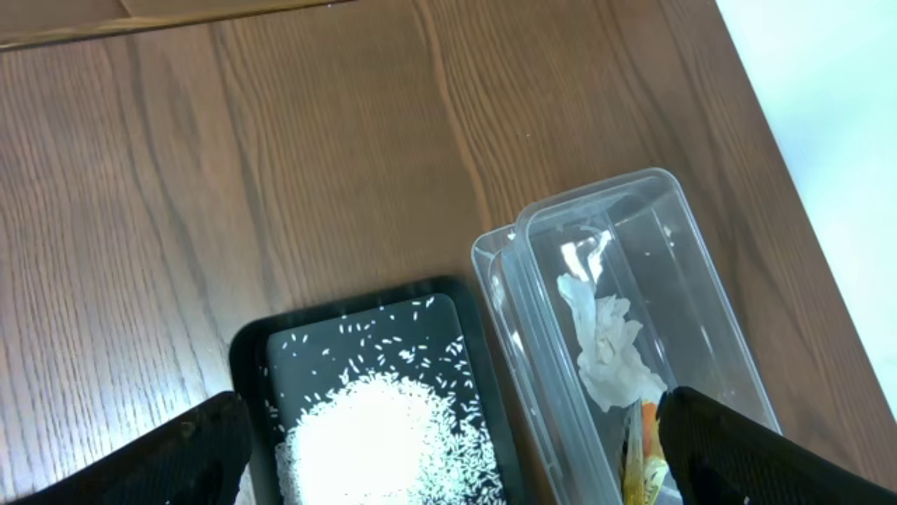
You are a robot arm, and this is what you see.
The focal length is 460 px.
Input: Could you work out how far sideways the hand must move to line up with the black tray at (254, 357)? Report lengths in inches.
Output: Estimate: 6.2 in left.
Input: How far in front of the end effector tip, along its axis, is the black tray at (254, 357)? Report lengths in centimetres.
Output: 21.8 cm or so.
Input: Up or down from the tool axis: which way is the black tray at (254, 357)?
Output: The gripper should go down.
